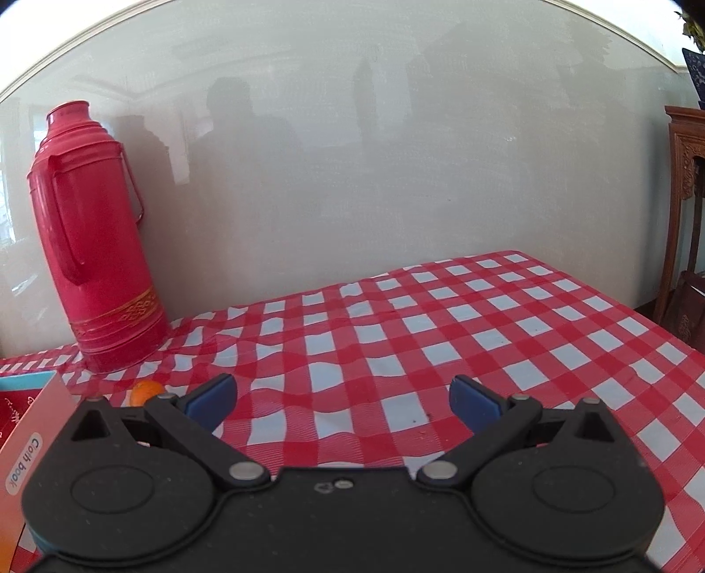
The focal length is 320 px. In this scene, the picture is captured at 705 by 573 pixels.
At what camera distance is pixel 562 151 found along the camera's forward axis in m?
0.49

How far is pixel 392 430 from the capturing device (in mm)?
224

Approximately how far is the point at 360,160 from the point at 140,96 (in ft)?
1.20

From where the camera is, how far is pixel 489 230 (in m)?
0.53

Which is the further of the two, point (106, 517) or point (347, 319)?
point (347, 319)

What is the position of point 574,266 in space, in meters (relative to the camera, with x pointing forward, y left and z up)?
(0.587, -0.502, 0.072)

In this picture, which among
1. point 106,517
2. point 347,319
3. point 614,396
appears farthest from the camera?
point 347,319

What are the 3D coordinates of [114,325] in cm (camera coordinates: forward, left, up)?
(33.7, 28.7, -3.2)

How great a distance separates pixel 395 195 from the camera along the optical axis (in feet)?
1.59

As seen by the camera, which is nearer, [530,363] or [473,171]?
[530,363]

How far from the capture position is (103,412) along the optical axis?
68mm

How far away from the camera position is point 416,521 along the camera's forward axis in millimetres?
44

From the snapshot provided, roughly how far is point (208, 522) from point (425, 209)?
51.5cm

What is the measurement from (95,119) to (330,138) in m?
0.39

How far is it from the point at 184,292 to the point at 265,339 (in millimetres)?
205

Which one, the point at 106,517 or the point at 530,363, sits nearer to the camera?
the point at 106,517

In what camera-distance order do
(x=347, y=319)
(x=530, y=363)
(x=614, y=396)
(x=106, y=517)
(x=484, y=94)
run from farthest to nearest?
(x=484, y=94)
(x=347, y=319)
(x=530, y=363)
(x=614, y=396)
(x=106, y=517)

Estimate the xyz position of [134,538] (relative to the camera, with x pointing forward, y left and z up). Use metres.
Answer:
(0.032, 0.032, -0.037)

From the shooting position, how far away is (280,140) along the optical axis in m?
0.43

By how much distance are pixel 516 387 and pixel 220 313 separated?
15.54 inches

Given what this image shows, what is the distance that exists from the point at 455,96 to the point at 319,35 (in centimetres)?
23.5

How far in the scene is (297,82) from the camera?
15.70 inches

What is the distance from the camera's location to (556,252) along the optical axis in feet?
1.86
